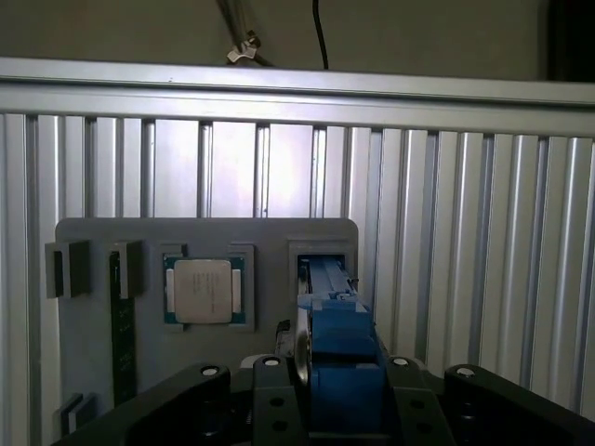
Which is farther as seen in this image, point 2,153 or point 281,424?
point 2,153

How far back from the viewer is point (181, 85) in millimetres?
248

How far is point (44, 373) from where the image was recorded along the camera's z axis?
0.26m

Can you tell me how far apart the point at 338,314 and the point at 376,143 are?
0.18 metres

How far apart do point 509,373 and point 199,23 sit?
1.07m

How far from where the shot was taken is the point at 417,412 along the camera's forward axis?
0.08 m

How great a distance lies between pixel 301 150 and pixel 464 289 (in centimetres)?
15.4

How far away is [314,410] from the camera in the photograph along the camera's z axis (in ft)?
0.32

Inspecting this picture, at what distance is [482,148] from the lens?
257 mm

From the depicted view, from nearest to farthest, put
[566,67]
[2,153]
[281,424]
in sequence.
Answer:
[281,424], [2,153], [566,67]

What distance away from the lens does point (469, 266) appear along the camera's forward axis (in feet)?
0.86

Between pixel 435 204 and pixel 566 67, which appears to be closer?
pixel 435 204

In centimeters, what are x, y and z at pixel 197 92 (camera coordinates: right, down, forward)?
(-7.0, -9.2, 25.1)

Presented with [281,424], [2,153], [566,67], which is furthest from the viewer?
[566,67]

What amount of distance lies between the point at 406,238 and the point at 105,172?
21.6 centimetres

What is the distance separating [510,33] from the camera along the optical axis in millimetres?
967

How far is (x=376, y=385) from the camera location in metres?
0.10

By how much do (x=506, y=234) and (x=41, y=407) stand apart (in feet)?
1.18

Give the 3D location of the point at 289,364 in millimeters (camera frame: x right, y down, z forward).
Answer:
(-3, 41, 107)

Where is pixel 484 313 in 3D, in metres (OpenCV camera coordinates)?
(0.135, 0.065, 0.264)

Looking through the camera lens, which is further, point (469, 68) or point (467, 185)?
point (469, 68)

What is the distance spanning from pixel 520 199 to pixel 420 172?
76 mm

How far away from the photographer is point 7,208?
0.25m
